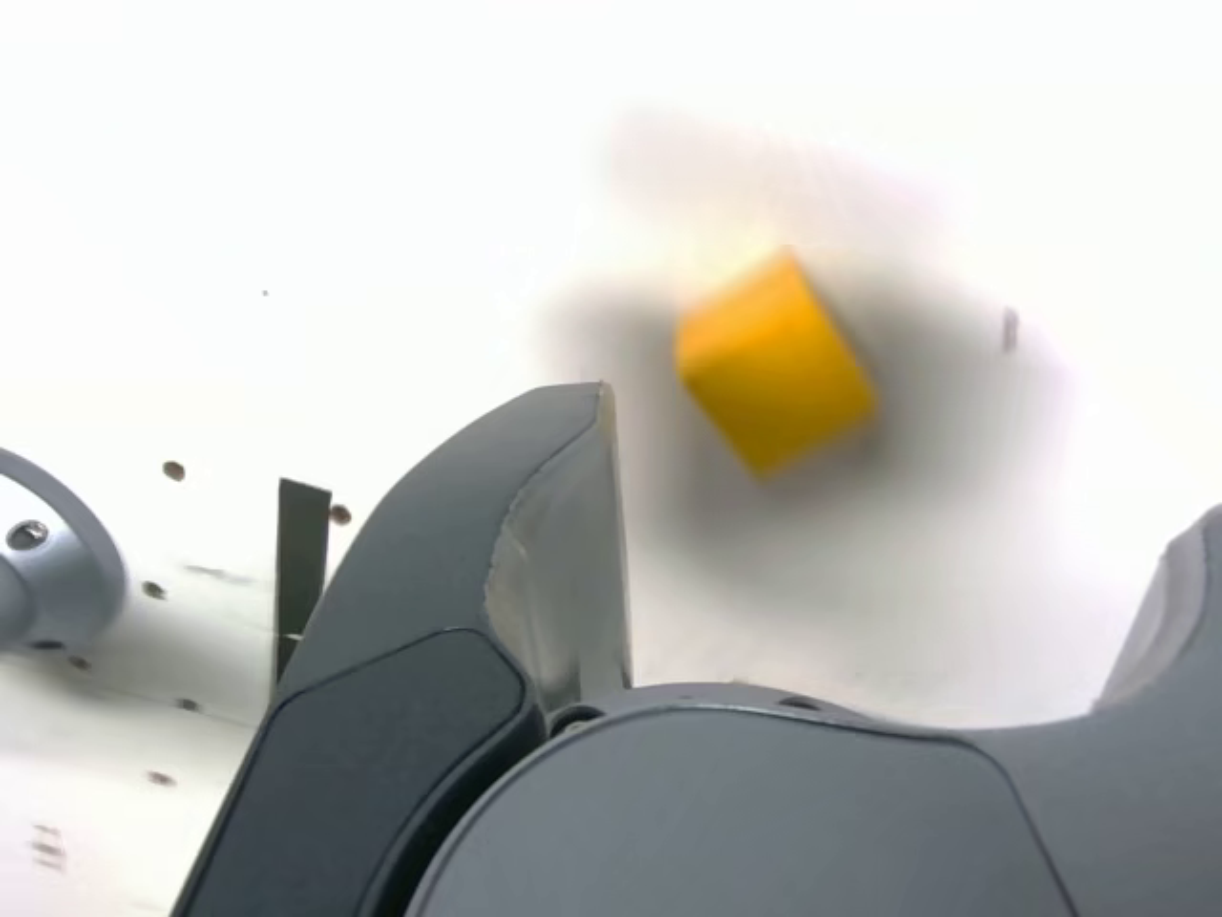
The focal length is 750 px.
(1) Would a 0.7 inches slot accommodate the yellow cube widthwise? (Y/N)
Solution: N
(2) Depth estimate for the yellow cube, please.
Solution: The picture puts the yellow cube at a depth of 7.7 inches.
